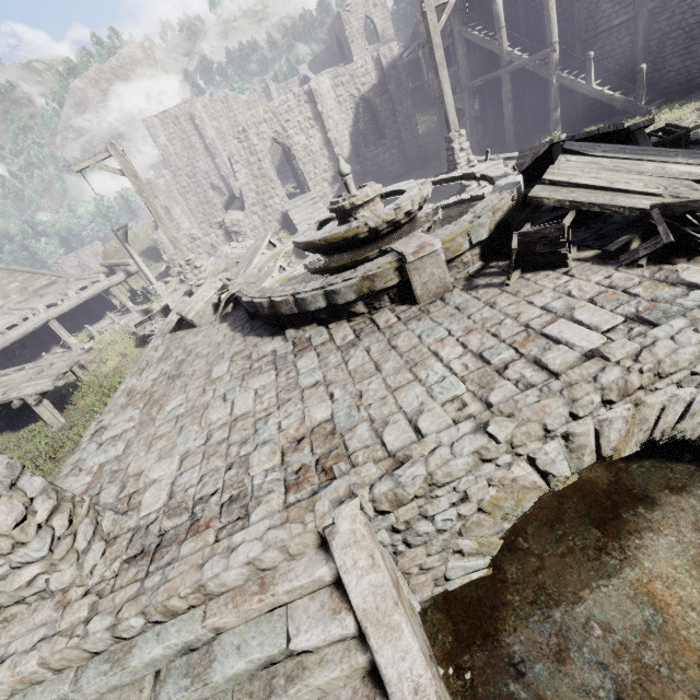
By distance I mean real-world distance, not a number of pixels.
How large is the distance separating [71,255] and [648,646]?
59377 mm

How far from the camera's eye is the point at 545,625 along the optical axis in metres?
2.96

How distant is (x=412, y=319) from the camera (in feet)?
16.2

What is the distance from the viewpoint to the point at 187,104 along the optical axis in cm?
3772

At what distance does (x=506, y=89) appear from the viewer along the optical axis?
59.4 feet

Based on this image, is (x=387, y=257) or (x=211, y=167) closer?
(x=387, y=257)

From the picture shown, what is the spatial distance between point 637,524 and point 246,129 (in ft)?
90.3

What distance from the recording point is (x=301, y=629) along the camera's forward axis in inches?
100

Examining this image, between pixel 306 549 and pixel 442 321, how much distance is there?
3119 millimetres

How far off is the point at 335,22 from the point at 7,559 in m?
57.4

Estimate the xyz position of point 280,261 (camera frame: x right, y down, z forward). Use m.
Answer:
(-1.78, -2.26, 8.98)

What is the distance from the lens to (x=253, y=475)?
11.7 feet

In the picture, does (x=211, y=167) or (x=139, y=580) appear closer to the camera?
(x=139, y=580)

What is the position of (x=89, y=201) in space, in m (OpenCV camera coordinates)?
(-51.38, -29.19, 68.94)

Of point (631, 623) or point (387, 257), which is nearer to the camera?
point (631, 623)

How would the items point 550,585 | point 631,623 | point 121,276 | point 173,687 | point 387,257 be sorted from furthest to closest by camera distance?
1. point 121,276
2. point 387,257
3. point 550,585
4. point 631,623
5. point 173,687

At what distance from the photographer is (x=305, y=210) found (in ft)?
79.4

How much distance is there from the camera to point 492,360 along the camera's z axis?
355 centimetres

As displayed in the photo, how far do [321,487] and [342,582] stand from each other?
0.71 metres

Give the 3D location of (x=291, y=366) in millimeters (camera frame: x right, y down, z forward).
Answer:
(-865, 251, 5176)

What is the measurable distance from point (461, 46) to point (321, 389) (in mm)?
22837

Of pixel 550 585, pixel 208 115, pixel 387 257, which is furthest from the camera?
pixel 208 115

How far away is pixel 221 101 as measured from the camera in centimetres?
3825
